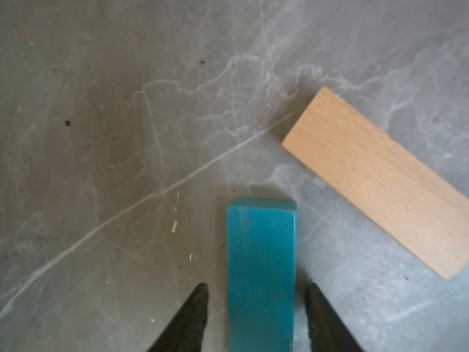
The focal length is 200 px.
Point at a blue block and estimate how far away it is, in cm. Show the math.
Pixel: (261, 221)
Opposite edges: (227, 278), (295, 278)
Size in the image = 295 - 227 = 68 px
True size ≈ 2.9 cm
Distance from the camera = focal length × true size / size in the image = 200 × 2.9 / 68 = 8.5 cm
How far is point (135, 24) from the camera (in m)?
0.097
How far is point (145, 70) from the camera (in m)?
0.099
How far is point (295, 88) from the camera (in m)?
0.087
